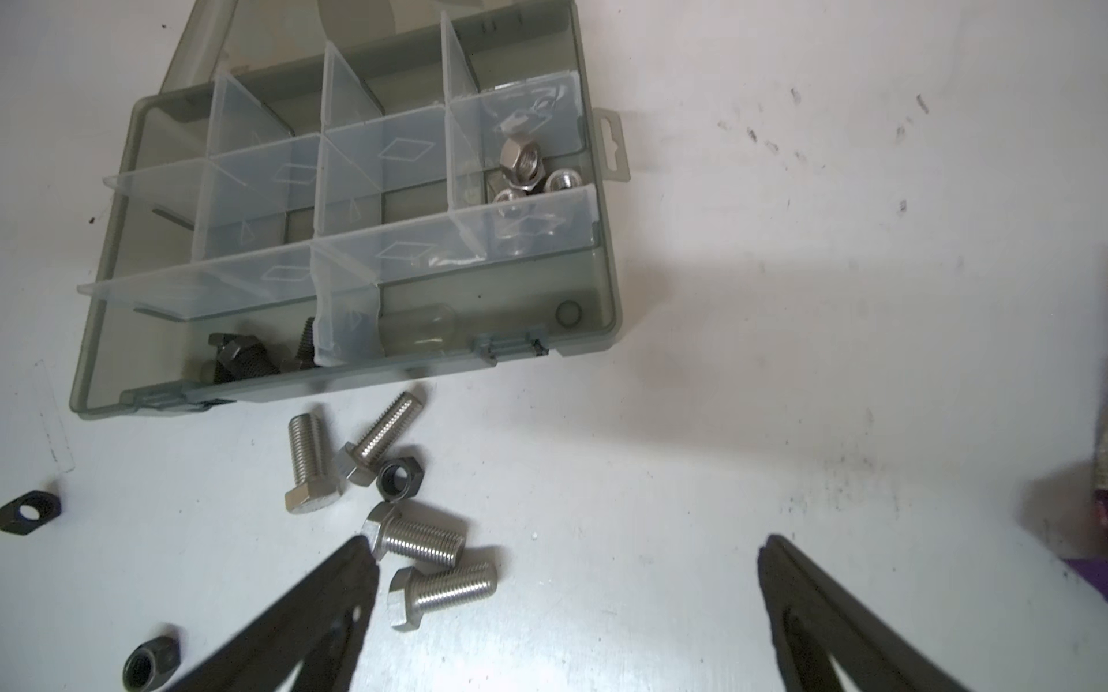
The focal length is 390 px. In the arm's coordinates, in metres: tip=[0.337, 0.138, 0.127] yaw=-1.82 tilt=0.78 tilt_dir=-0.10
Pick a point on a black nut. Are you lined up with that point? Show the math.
Black nut: at (401, 472)
Spot straight below the gripper: (593, 515)
Gap right in the picture ≈ -0.110 m
Gap up in the picture ≈ 0.018 m
Picture right, in the arm's axes = (cos(yaw), sin(yaw)) = (cos(-1.82), sin(-1.82)) = (-0.247, -0.969)
Picture up, in the arm's axes = (-sin(yaw), cos(yaw)) = (0.969, -0.247)
Move = gap right × picture right + gap up × picture up = -0.110 × (-0.247, -0.969) + 0.018 × (0.969, -0.247) = (0.045, 0.102) m
New position = tip + move = (0.337, 0.138) + (0.045, 0.102) = (0.382, 0.240) m
Distance to move = √(0.045² + 0.102²) = 0.111 m
Lined up (within 0.02 m)? 0.111 ≥ 0.02, so no
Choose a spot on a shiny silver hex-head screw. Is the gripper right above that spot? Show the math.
Shiny silver hex-head screw: at (429, 544)
Spot straight below the gripper: (593, 515)
Gap right in the picture ≈ -0.084 m
Gap up in the picture ≈ -0.014 m
Picture right, in the arm's axes = (cos(yaw), sin(yaw)) = (cos(-1.82), sin(-1.82)) = (-0.247, -0.969)
Picture up, in the arm's axes = (-sin(yaw), cos(yaw)) = (0.969, -0.247)
Move = gap right × picture right + gap up × picture up = -0.084 × (-0.247, -0.969) + (-0.014) × (0.969, -0.247) = (0.007, 0.085) m
New position = tip + move = (0.337, 0.138) + (0.007, 0.085) = (0.344, 0.223) m
Distance to move = √(0.007² + 0.085²) = 0.085 m
Lined up (within 0.02 m)? 0.085 ≥ 0.02, so no
